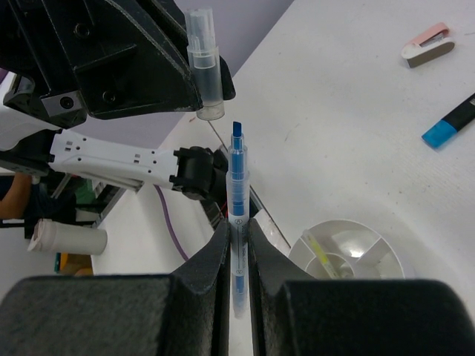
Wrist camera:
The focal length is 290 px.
### Were both items moved onto the same ray from the camera without changing their distances, which would be the occluded one, the blue pen near (238, 174) or the white roll near (53, 236)?
The white roll.

### Is it untrue that the white roll near (53, 236) is not left of the blue pen near (238, 174)?
Yes.

### If the robot must leave behind whichever item appears nearer the bottom of the photo, which of the white roll near (53, 236) or the blue pen near (238, 174) does it take?
The blue pen.

### Which side of the white roll near (53, 236) do I nudge, left or right, so it ends up farther from the middle of the image?
Right.

